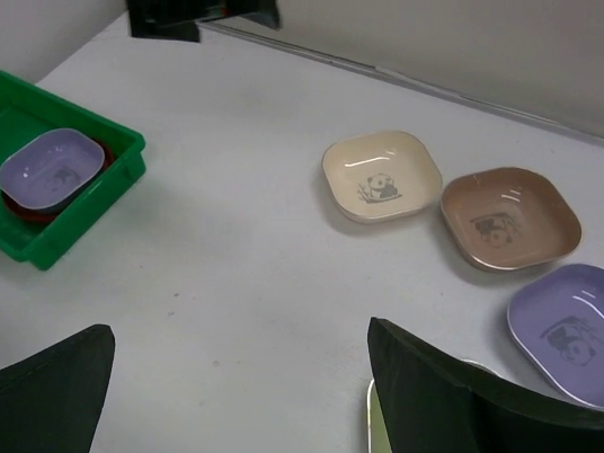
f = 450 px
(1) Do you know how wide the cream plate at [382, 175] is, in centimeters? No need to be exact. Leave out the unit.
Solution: 14
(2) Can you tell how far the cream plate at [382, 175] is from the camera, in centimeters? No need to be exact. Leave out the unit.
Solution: 63
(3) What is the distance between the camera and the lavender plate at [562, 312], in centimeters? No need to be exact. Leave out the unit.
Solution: 49
